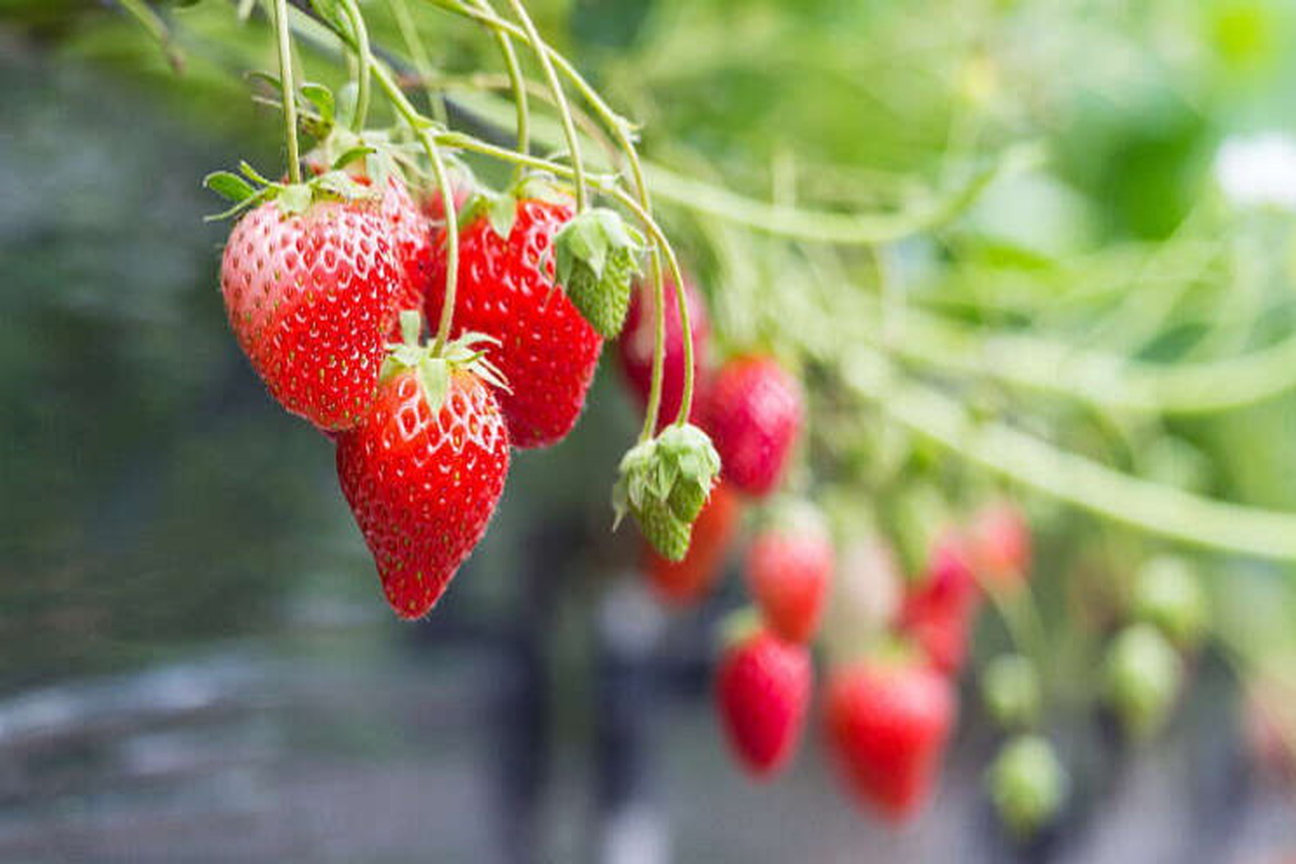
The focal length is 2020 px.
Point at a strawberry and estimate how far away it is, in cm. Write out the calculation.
Location: (425, 465)
Edges: (408, 615), (415, 312)
Apparent size = √((415 - 408)² + (615 - 312)²) = 303 px
Physical size ≈ 4.9 cm
Depth = focal length × physical size / apparent size = 2020 × 4.9 / 303 = 32.7 cm
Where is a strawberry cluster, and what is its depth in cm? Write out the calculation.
Location: (460, 384)
Edges: (213, 175), (680, 558)
Apparent size = √((680 - 213)² + (558 - 175)²) = 604 px
Physical size ≈ 9.6 cm
Depth = focal length × physical size / apparent size = 2020 × 9.6 / 604 = 32.1 cm
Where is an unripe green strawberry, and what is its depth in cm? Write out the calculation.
Location: (668, 486)
Edges: (650, 542), (685, 425)
Apparent size = √((685 - 650)² + (542 - 425)²) = 122 px
Physical size ≈ 1.9 cm
Depth = focal length × physical size / apparent size = 2020 × 1.9 / 122 = 31.5 cm
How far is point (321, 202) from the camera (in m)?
0.312
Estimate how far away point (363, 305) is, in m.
0.315
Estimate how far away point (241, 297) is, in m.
0.316
